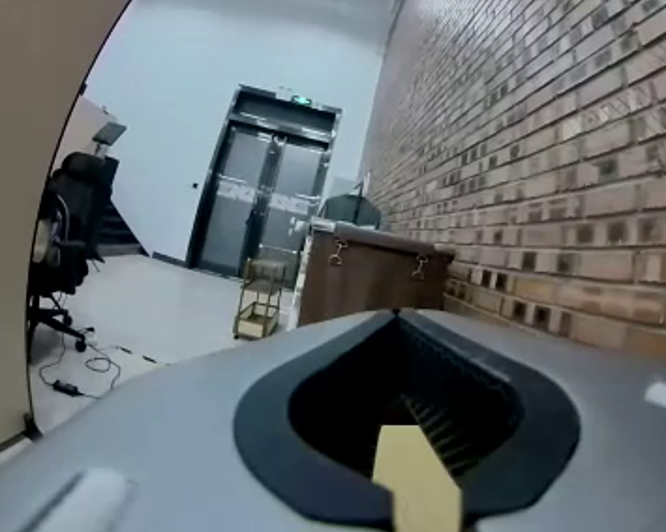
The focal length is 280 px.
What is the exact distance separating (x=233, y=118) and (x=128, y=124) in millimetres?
1878

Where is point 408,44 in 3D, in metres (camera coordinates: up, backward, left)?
(2.276, -2.242, -0.716)

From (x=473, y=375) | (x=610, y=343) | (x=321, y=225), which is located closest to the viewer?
(x=473, y=375)

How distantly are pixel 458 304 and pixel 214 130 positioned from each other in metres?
4.647

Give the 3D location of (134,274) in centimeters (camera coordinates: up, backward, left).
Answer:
(-22.7, -341.2, 248.9)

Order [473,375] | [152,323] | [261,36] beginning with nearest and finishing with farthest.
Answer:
1. [473,375]
2. [152,323]
3. [261,36]

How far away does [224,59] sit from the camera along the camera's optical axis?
156.60 inches

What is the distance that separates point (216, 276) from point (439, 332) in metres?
4.801

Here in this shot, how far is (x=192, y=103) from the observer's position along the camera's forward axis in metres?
4.078

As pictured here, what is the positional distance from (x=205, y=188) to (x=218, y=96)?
1560 millimetres

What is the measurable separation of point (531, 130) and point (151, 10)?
6.756 metres

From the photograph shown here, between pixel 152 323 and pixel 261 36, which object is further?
pixel 261 36

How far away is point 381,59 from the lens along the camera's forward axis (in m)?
4.099

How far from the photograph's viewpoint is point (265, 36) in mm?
3938

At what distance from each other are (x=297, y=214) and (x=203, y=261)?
166.0cm

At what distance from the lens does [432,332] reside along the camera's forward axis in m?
0.099

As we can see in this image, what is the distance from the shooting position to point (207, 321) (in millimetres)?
2804

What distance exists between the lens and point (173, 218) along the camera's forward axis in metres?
4.328

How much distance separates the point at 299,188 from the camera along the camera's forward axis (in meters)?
4.443

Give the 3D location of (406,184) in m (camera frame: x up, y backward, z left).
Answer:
(0.498, -1.664, -0.450)

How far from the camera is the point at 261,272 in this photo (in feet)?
8.888

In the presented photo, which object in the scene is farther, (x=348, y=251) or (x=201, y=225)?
(x=201, y=225)
